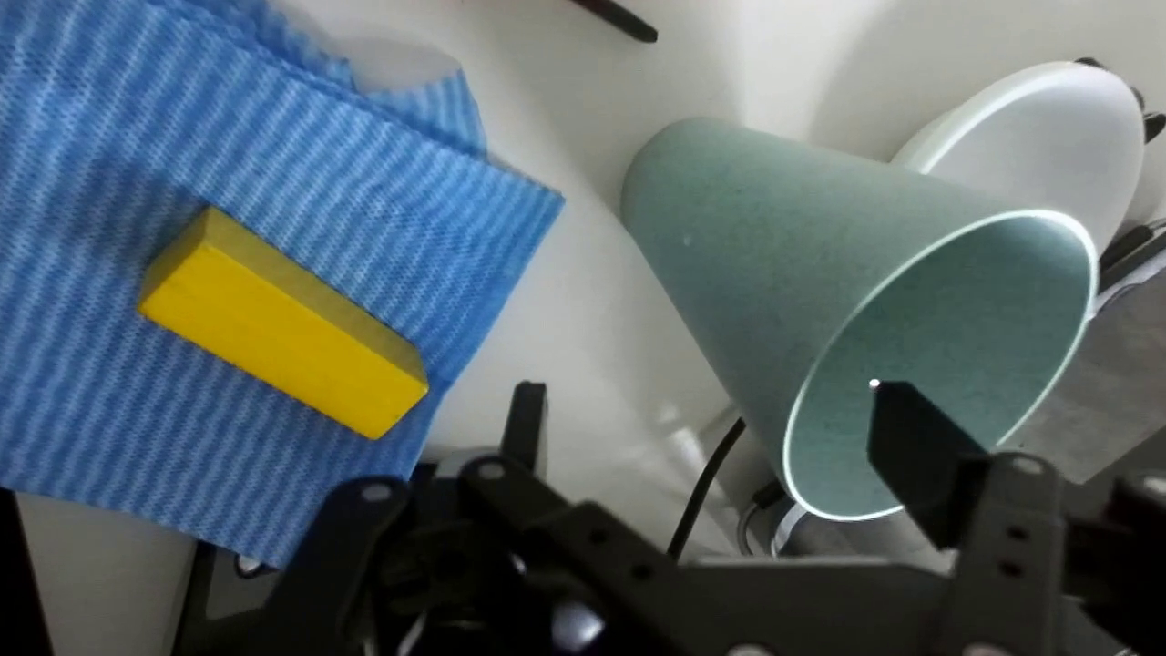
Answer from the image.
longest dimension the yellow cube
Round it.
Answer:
Approx. 3 in
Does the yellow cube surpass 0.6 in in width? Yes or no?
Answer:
Yes
